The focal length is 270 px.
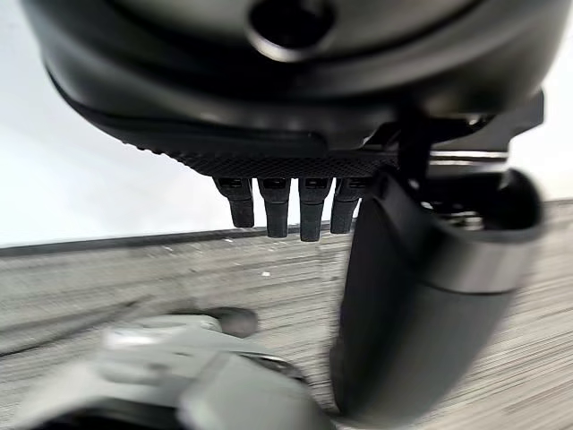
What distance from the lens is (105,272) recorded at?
1.647 feet

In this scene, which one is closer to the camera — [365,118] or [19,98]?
[365,118]

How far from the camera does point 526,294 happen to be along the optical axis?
83.8 centimetres

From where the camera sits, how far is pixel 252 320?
1.813 ft

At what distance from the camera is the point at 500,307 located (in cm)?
5.3

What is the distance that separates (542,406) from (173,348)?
1.132 m

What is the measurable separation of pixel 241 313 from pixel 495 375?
29.39 inches

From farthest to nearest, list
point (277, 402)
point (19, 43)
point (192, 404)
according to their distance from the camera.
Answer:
point (19, 43) → point (192, 404) → point (277, 402)

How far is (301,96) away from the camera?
0.161 ft

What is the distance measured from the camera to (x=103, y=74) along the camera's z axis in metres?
0.043

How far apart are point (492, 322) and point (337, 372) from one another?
41 millimetres

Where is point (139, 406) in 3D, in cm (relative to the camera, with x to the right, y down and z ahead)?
(-8.3, 9.4, 14.1)

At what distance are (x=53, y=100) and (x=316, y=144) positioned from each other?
398 millimetres

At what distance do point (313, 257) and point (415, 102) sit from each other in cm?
58.6

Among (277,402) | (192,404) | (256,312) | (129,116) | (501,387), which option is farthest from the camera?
(501,387)

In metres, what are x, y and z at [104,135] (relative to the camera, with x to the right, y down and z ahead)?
(-0.254, -0.116, 0.355)

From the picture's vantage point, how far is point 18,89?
0.955 ft

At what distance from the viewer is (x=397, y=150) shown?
2.49 inches

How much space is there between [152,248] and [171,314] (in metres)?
0.133

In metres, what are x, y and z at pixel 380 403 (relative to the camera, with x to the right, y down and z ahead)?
(0.018, 0.040, 0.060)

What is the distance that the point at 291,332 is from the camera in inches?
23.33

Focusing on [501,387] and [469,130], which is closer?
[469,130]

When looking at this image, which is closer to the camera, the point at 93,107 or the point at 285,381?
the point at 93,107
